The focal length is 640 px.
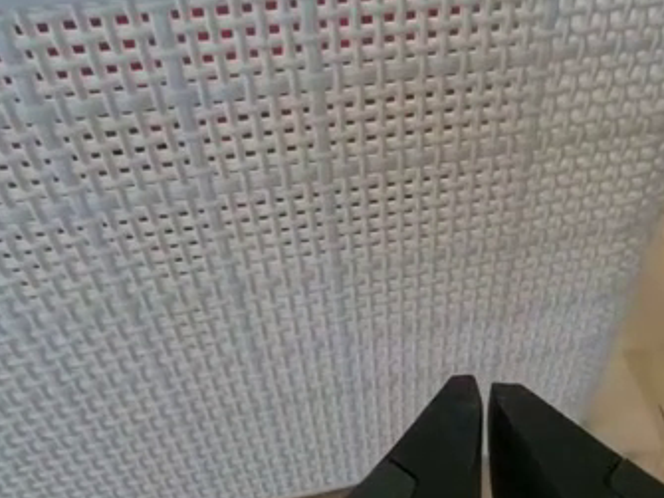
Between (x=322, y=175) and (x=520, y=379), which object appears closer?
(x=322, y=175)

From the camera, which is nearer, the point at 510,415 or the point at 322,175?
the point at 510,415

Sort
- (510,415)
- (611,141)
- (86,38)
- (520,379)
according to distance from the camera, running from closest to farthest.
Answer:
1. (510,415)
2. (86,38)
3. (611,141)
4. (520,379)

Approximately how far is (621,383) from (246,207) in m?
0.136

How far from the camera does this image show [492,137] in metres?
0.126

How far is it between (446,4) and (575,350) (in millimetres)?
102

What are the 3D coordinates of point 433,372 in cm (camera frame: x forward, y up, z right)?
(16.4, -3.2, 2.7)

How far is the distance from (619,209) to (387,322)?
6.0cm

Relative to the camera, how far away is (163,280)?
0.135 m

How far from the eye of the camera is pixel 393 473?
0.229 ft

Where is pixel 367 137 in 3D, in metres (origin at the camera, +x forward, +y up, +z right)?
(0.123, 0.021, 0.007)

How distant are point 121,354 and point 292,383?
1.55 inches

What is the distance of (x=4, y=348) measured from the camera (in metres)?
0.138

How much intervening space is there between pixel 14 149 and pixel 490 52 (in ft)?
0.271

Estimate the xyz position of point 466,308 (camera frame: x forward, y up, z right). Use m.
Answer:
(0.152, -0.014, 0.033)

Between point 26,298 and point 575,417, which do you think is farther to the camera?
point 575,417

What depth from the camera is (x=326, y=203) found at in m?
0.129

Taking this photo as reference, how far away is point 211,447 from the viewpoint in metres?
0.168

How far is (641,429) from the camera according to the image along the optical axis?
0.180 m

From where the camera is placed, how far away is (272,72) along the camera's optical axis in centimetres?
11.2

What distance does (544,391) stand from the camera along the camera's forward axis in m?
0.176

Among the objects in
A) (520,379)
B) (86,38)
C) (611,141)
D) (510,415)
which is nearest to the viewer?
(510,415)
